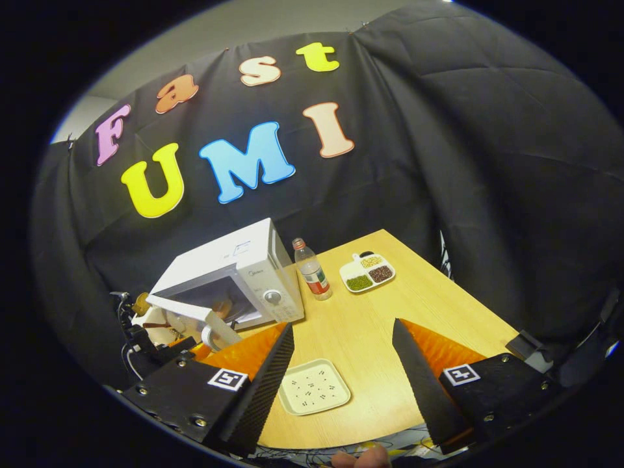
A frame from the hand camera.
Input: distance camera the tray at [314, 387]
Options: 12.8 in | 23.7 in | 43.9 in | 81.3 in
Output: 12.8 in
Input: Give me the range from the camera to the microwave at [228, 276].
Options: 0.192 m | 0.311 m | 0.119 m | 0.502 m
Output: 0.502 m
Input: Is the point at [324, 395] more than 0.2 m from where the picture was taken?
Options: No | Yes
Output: Yes
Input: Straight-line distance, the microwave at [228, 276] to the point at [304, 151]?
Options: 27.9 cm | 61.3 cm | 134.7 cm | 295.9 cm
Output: 61.3 cm
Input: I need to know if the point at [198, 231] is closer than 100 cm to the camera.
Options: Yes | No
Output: Yes
